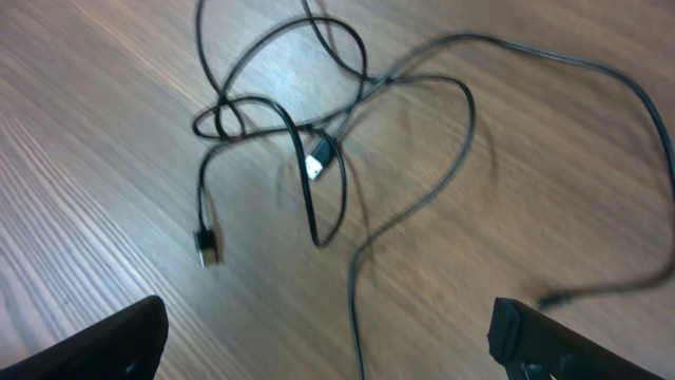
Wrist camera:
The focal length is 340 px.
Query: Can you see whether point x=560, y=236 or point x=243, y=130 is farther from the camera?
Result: Point x=243, y=130.
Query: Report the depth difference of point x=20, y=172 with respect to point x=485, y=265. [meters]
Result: 0.104 metres.
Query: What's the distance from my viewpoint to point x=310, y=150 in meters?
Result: About 0.265 metres from the camera.
